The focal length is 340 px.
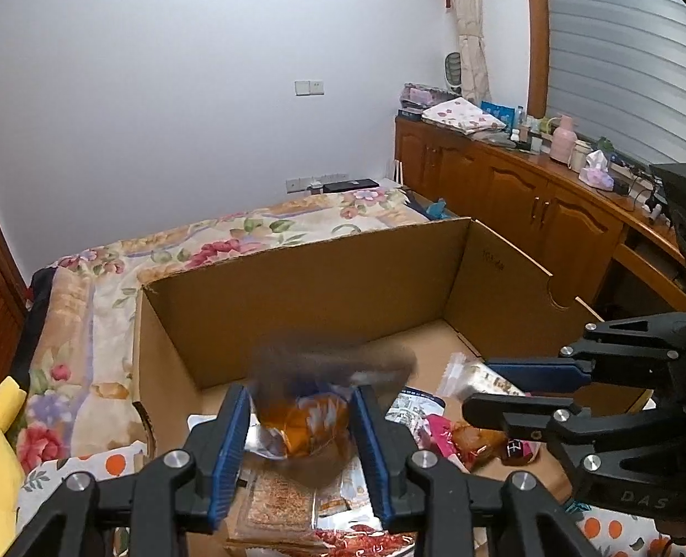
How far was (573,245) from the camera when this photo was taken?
45.92 inches

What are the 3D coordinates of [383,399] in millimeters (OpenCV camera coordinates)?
(17, 48, 129)

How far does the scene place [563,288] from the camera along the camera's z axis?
125.7 cm

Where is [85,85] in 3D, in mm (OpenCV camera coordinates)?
(-1239, -1031, 1129)

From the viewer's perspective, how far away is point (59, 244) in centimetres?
146.4

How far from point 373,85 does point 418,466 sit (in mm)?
2185

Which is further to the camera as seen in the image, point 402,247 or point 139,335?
point 402,247

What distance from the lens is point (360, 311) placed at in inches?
12.47

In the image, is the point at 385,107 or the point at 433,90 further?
the point at 385,107

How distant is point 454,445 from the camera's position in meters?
0.225

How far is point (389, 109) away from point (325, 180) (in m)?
0.640

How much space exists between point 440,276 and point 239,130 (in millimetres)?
1707

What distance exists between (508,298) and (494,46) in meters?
2.038

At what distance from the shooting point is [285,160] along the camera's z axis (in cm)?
190.9

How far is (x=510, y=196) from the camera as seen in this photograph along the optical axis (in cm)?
143.2

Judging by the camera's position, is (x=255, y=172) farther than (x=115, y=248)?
Yes

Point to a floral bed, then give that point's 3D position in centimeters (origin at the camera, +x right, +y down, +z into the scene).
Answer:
(222, 238), at (-39.6, -13.7, 107.2)

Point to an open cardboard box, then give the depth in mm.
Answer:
[305, 282], 274 mm

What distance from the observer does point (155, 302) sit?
222 mm

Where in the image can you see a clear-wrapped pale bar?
(470,376)
